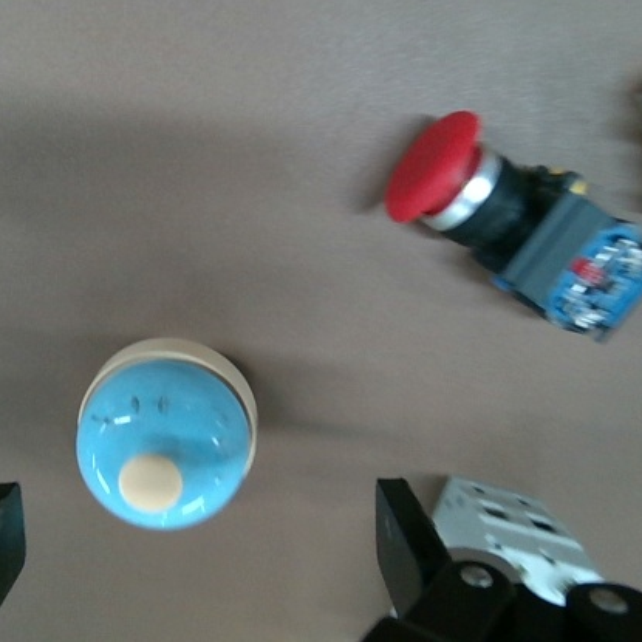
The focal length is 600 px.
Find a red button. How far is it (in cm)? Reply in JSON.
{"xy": [429, 177], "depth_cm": 17.1}
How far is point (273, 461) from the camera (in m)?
0.23
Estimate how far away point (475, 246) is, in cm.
18.2
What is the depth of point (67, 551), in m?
0.24
